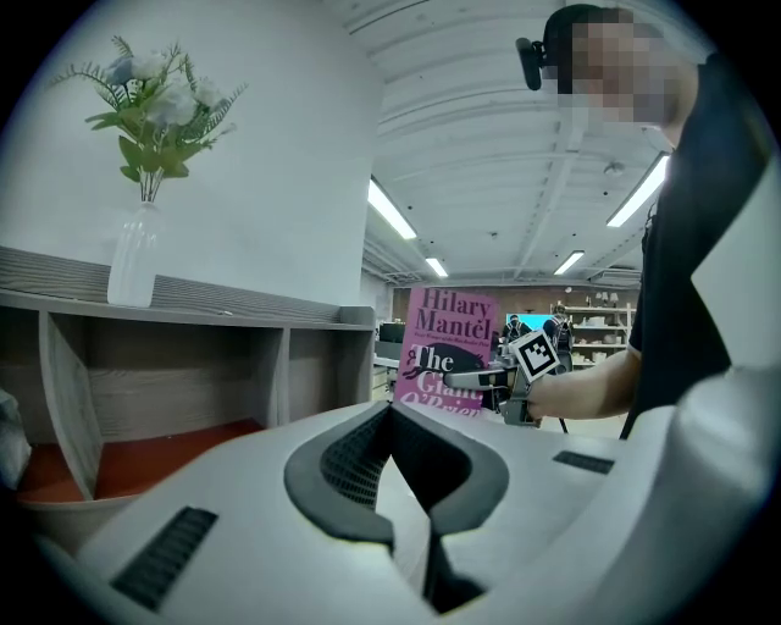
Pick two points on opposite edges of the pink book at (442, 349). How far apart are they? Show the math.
Actual size ≈ 15.8 cm
Opposite edges: (403, 343), (488, 357)
Size in pixels = √((488 − 403)² + (357 − 343)²) = 86 px
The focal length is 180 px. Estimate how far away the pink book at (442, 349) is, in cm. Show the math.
Distance = focal length × actual size / size in pixels = 180 × 15.8 / 86 = 33.1 cm
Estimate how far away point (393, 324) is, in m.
2.719
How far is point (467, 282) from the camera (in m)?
4.189
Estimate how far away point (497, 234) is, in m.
2.729
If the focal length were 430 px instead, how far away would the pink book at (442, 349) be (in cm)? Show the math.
Distance = focal length × actual size / size in pixels = 430 × 15.8 / 86 = 79.0 cm
